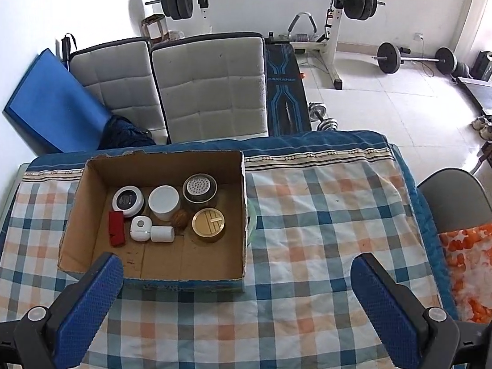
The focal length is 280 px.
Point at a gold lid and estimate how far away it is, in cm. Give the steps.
Pixel: (209, 222)
Endpoints: (203, 239), (212, 207)
Size in pixels = sqrt((212 - 203)^2 + (239 - 207)^2) = 33 px
Physical size: about 6.4 cm
Distance from the camera = focal length * physical size / size in pixels = 280 * 6.4 / 33 = 54.3 cm
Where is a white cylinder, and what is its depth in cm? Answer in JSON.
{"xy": [162, 234], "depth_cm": 51.2}
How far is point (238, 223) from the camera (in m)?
0.54
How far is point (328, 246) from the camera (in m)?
0.50
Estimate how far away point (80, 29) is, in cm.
99.4
